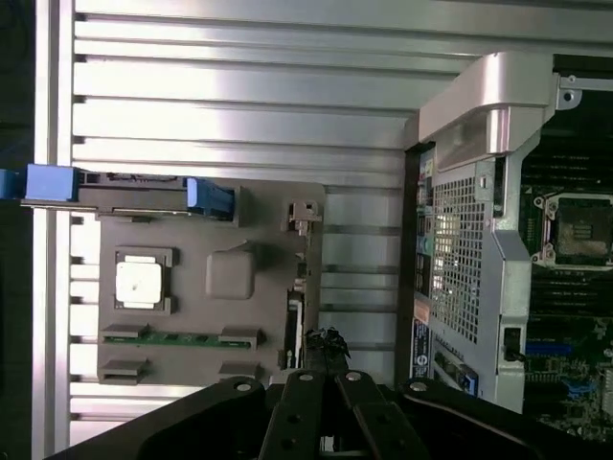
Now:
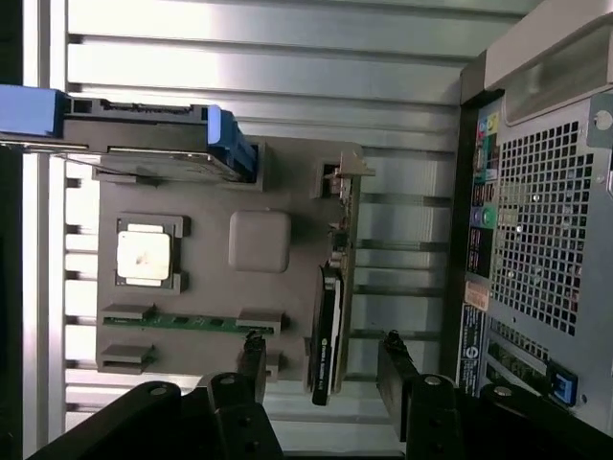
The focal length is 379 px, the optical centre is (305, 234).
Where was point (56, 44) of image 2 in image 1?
[64, 104]
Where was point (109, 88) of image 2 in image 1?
[110, 139]
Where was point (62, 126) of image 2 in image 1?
[77, 194]
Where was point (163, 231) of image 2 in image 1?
[155, 261]
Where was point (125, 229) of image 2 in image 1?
[123, 260]
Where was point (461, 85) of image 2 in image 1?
[404, 134]
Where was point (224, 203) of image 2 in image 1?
[207, 237]
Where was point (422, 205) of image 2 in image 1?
[378, 234]
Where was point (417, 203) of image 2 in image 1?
[373, 233]
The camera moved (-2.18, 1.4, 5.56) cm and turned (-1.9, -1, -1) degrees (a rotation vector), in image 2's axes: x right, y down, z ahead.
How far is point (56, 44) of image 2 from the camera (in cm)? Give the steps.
In image 1: (64, 104)
Lens distortion: small
Corrected for the turn = (64, 104) rotated by (1.9, 1, 1) degrees = (73, 87)
Disparity in y = 87 - 44 = 43 px
Pixels from centre = 87 - 234 = -147 px
Depth = (focal length · move down - pixels from centre · move ahead) / disparity = (379 · 1.4 - (-147) · 5.56) / 43 = (530.6 - (-817.32)) / 43 = 1347.92 / 43 = 31.3 cm
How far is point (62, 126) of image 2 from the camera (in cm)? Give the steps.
In image 1: (77, 194)
Lens distortion: small
Corrected for the turn = (77, 194) rotated by (1.9, 1, 1) degrees = (86, 178)
Disparity in y = 178 - 126 = 52 px
Pixels from centre = 178 - 234 = -56 px
Depth = (focal length · move down - pixels from centre · move ahead) / disparity = (379 · 1.4 - (-56) · 5.56) / 52 = (530.6 - (-311.36)) / 52 = 841.96 / 52 = 16.2 cm
